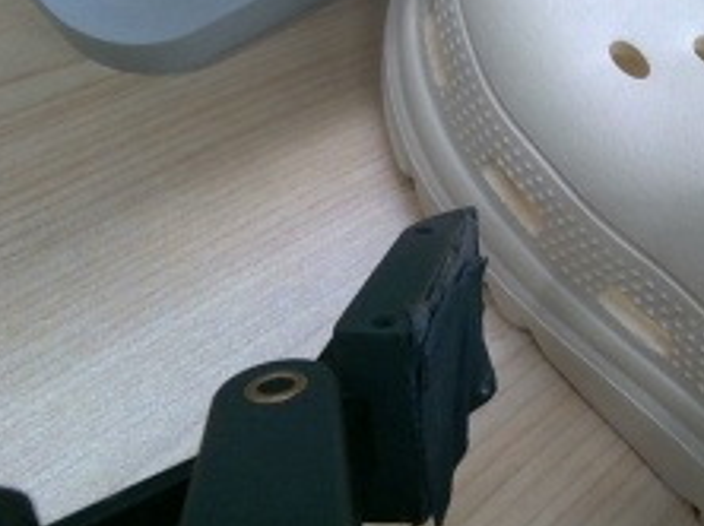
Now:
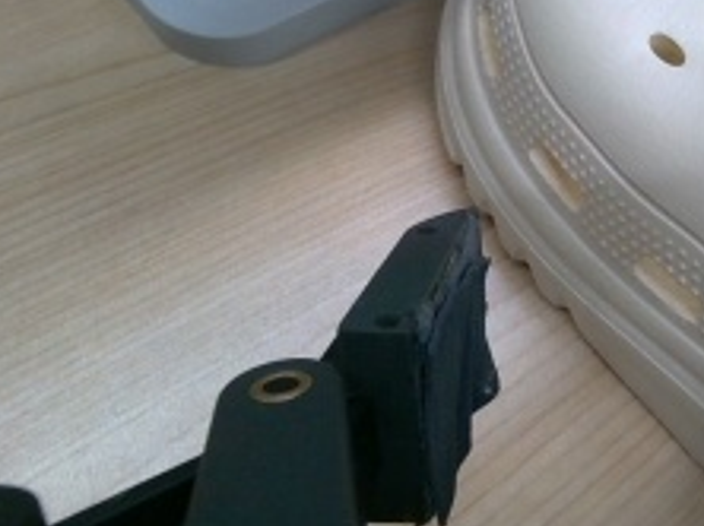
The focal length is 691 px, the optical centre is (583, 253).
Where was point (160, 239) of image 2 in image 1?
[81, 272]
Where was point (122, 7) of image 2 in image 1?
[27, 9]
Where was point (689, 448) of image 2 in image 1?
[663, 474]
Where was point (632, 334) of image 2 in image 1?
[599, 362]
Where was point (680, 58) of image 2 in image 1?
[644, 70]
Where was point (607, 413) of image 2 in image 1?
[576, 440]
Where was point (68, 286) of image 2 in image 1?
out of view
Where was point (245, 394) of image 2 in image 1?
on the gripper
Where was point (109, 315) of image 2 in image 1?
[26, 360]
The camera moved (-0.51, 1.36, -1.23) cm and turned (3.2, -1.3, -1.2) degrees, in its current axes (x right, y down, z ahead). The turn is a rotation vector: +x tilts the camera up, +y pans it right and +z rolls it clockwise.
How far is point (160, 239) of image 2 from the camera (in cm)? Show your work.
Match in image 1: (81, 272)
Lens distortion: small
Corrected for the turn = (81, 272) rotated by (-3.2, 1.3, 1.2) degrees = (103, 300)
Shift in y = 300 − 239 = 61 px
Pixels from centre = 300 − 253 = 47 px
Depth = (focal length × move down − pixels from centre × move ahead) / shift = (691 × 1.36 − 47 × (-1.23)) / 61 = (939.76 − (-57.81)) / 61 = 997.57 / 61 = 16.4 cm
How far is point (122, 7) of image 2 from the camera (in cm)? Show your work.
Match in image 1: (27, 9)
Lens distortion: too large to triangulate
Estimated depth ≈ 18.1 cm
